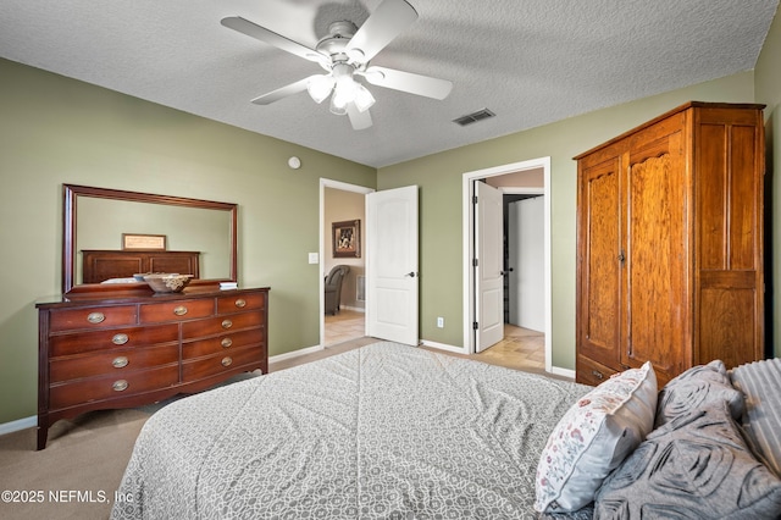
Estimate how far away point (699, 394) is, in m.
0.919
